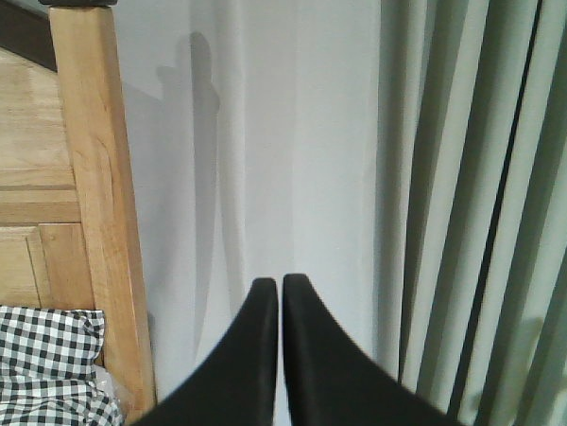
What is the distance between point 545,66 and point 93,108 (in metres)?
0.723

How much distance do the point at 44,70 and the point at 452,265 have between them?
82.0cm

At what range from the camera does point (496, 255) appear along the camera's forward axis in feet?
2.998

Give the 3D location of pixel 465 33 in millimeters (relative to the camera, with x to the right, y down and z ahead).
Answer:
(299, -295, 770)

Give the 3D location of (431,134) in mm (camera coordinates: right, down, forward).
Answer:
(271, -143, 864)

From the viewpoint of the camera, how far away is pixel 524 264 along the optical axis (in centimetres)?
102.4

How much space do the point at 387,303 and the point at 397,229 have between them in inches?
6.67

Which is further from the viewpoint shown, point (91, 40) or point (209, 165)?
point (209, 165)

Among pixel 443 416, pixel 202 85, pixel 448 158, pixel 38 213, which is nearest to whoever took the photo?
pixel 443 416

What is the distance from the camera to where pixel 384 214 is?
90.6 cm

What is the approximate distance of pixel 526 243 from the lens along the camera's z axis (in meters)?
1.006

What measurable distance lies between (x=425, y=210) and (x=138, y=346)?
1.856ft

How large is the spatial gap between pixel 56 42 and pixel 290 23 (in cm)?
32.3

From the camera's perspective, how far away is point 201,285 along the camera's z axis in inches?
33.55

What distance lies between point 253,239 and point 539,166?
593 millimetres

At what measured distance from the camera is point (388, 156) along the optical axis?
33.98 inches

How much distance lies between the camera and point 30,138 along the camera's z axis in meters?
0.637

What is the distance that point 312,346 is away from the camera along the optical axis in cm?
8.6

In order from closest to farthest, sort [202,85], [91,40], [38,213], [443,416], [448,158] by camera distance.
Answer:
[443,416]
[91,40]
[38,213]
[202,85]
[448,158]

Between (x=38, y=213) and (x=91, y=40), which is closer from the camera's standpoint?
(x=91, y=40)

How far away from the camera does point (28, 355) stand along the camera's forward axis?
69.3 cm

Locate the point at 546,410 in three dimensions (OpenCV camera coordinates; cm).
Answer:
(62.8, 47.0, 116.3)

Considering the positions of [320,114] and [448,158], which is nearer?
[320,114]
